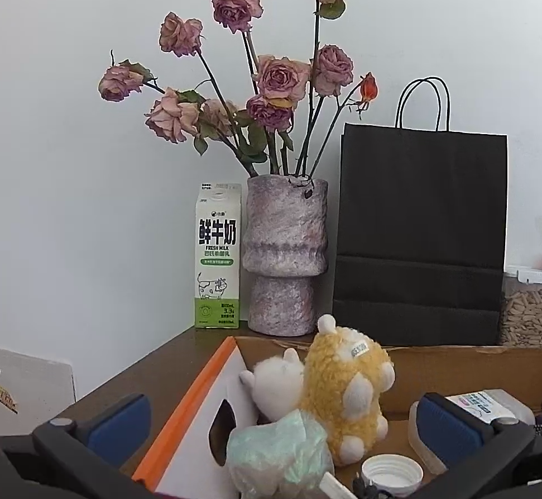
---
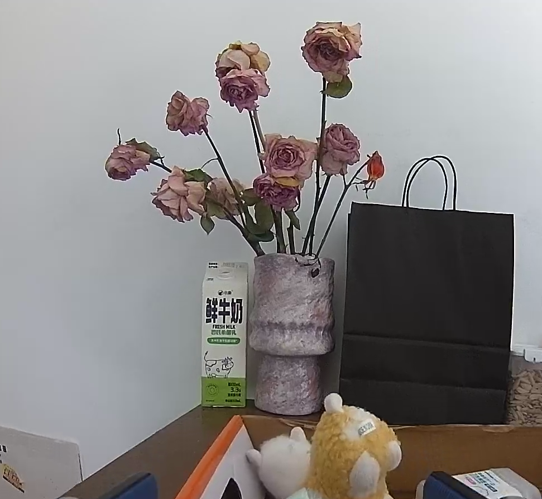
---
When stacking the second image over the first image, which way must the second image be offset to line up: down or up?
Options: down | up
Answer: up
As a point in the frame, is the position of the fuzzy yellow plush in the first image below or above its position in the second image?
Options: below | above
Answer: above
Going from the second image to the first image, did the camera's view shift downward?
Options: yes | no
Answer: yes
